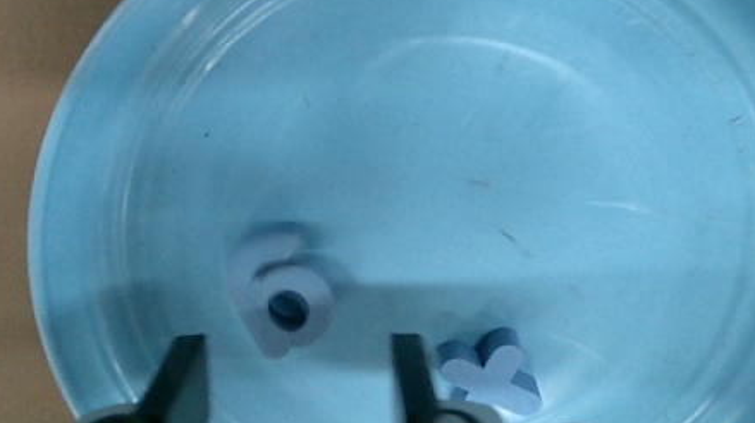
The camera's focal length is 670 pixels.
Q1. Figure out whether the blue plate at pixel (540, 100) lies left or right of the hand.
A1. right

